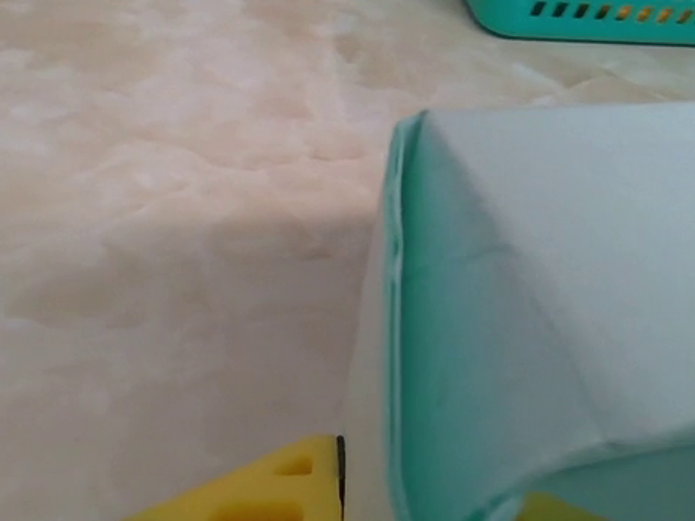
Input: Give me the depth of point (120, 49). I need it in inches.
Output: 9 in
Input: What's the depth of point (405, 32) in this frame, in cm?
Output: 27 cm
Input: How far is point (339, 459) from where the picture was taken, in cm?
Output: 8 cm
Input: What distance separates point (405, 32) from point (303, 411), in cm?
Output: 19 cm
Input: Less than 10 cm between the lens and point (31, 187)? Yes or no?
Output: no
